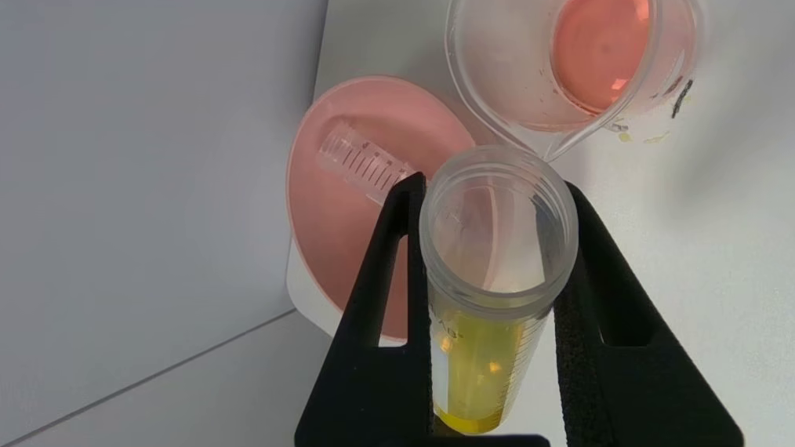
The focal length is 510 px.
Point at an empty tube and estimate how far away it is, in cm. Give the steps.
Pixel: (363, 163)
Edge pixels: (350, 183), (377, 144)
Apparent span = √((377 - 350)² + (183 - 144)²) = 47 px
Physical span ≈ 2.8 cm
Distance from the camera = focal length × physical span / apparent span = 510 × 2.8 / 47 = 30.4 cm
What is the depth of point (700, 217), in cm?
26.4
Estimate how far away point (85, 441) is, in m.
0.344
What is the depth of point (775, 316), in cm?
25.5
